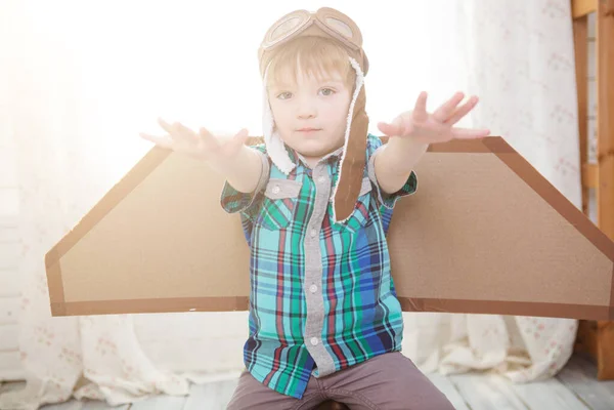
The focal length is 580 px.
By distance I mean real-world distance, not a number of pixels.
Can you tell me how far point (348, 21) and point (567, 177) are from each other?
0.97m

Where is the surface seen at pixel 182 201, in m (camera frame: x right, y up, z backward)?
(-0.23, 0.01, -1.08)

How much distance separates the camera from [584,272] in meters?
1.02

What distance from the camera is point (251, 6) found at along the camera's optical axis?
4.95 ft

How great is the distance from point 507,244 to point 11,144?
141 cm

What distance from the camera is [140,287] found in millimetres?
1073

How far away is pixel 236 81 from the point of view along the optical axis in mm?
1533

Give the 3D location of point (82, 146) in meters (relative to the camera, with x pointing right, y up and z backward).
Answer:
(-0.59, 0.16, -1.53)

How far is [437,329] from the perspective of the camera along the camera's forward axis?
172cm

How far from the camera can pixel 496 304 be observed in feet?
3.49

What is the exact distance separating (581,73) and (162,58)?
1.18 m

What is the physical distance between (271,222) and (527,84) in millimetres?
977

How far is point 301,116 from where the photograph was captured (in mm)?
911

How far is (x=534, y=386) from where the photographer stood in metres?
1.58

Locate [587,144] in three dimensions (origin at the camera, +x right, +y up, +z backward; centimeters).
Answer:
(84, 18, -173)

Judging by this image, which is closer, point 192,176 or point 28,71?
point 192,176

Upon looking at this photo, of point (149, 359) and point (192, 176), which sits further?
point (149, 359)

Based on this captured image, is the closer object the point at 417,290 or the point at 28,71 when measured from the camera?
the point at 417,290

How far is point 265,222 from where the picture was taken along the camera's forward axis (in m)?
0.97

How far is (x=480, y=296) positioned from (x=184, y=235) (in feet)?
1.84

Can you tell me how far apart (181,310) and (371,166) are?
44cm
